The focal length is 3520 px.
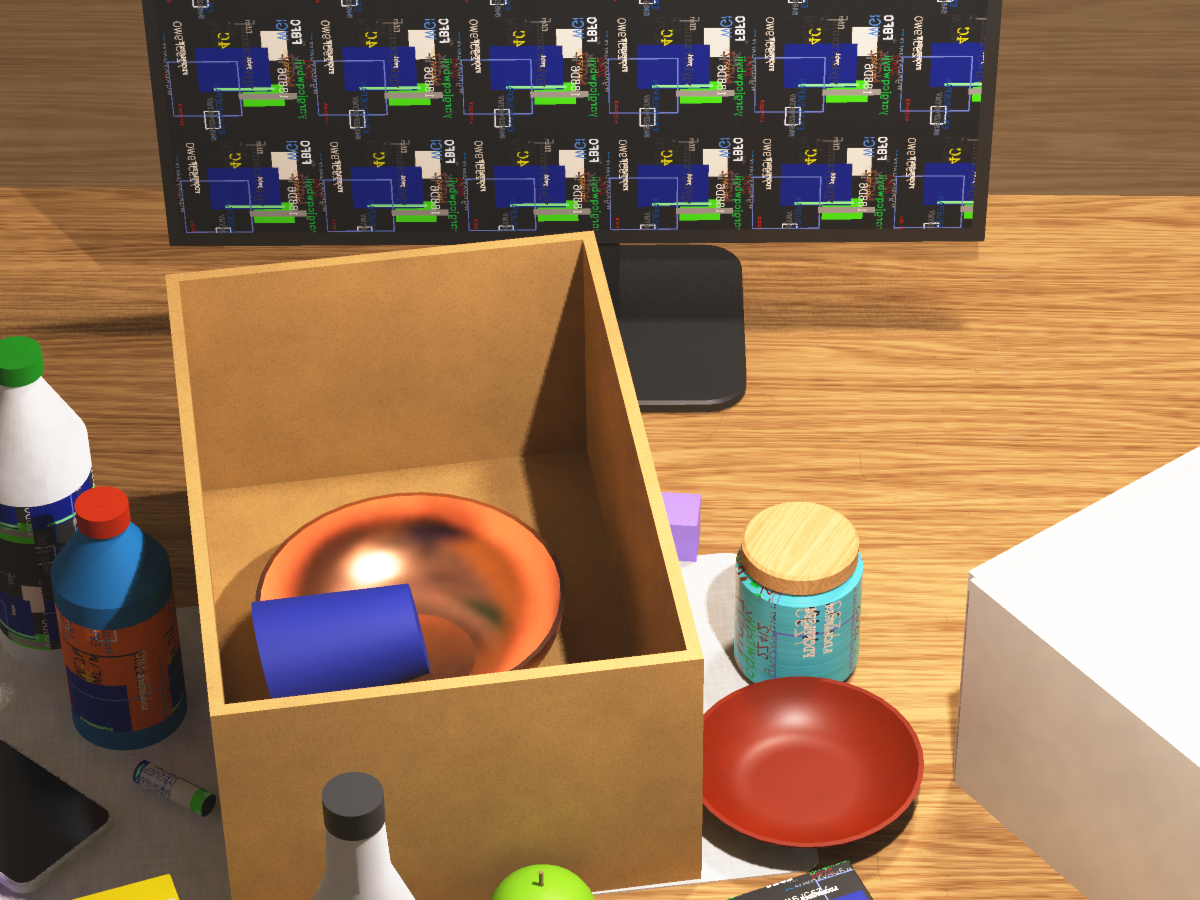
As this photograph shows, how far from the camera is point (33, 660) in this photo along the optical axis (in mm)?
2097

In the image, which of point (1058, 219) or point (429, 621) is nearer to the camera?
point (429, 621)

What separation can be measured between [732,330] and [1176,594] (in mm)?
498

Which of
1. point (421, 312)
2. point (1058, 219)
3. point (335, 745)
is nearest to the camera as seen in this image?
point (335, 745)

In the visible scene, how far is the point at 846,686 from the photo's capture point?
2.043 m

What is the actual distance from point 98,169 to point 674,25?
1.734m

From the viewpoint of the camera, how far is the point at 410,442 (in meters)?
2.216

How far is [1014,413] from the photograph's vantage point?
227.1cm

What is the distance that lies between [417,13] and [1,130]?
178.0cm

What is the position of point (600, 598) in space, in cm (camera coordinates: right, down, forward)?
(0.0, 9.0, 213.6)

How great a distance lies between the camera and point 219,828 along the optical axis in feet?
6.555

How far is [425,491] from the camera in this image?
221.3cm

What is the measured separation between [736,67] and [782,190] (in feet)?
0.328

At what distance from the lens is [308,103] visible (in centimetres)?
221.5

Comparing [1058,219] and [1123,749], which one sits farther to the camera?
[1058,219]

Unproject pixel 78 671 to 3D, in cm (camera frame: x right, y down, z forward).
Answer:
(-29.8, 12.7, 201.5)

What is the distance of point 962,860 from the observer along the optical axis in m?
1.975
